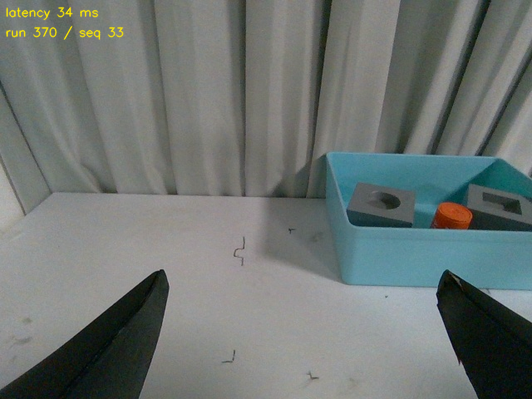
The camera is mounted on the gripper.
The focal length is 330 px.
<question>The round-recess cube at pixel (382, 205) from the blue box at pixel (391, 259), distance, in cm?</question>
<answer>about 9.7 centimeters</answer>
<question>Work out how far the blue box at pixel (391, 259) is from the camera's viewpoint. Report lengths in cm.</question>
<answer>about 42.3 centimeters</answer>
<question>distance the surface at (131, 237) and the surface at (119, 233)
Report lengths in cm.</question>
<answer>about 2.8 centimeters</answer>
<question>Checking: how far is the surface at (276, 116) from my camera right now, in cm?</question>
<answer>about 55.5 centimeters</answer>
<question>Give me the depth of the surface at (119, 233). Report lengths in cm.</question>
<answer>about 55.5 centimeters</answer>
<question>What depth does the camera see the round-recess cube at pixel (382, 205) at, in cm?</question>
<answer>about 49.2 centimeters</answer>
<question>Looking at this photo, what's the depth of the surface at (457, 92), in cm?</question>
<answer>about 55.8 centimeters</answer>
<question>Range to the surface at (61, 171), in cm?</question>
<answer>about 63.0 centimeters</answer>
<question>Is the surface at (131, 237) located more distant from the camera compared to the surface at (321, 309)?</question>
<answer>yes</answer>
